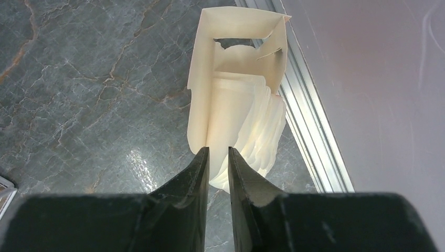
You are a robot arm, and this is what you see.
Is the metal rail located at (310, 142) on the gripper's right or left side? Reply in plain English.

The side of the gripper that the metal rail located at (310, 142) is on is the right.

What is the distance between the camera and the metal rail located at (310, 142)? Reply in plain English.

The image puts the metal rail located at (310, 142) at a depth of 28.4 cm.

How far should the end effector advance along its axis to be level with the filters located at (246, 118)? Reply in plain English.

The gripper's remaining advance to be level with the filters located at (246, 118) is 4.3 cm.

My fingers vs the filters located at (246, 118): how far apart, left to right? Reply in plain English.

To line the gripper up with the filters located at (246, 118), it needs to move 2.3 cm to the right.

